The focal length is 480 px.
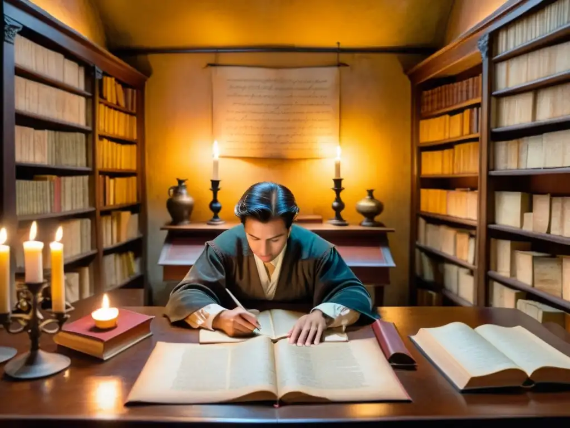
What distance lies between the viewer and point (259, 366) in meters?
1.04

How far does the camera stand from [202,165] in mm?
3682

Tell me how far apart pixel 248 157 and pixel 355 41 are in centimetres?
116

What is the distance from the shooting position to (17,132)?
2209mm

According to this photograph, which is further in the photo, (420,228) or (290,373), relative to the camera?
(420,228)

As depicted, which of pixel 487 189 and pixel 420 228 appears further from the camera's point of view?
pixel 420 228

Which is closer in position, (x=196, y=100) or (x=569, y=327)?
(x=569, y=327)

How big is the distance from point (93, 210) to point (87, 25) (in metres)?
1.27

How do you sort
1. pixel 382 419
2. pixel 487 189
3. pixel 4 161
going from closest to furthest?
1. pixel 382 419
2. pixel 4 161
3. pixel 487 189

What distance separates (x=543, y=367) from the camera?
1.01 meters

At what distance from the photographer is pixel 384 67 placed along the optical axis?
11.9ft

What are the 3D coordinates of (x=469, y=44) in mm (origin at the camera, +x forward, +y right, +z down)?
(2723, 1037, -950)

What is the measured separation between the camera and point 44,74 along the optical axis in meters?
2.39

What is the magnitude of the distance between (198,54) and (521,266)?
2.64 metres

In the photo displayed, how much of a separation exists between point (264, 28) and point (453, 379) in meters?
3.01

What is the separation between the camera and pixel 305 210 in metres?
3.69

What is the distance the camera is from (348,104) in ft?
12.0

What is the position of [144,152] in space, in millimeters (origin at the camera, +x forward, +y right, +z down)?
(3656, -1061, -464)

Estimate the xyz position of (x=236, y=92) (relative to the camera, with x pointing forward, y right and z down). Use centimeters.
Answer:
(362, -36, -91)

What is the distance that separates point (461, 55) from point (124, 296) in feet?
8.61

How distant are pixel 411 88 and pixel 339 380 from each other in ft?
9.92

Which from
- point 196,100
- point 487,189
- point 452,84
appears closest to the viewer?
point 487,189

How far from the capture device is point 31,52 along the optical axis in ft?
7.52
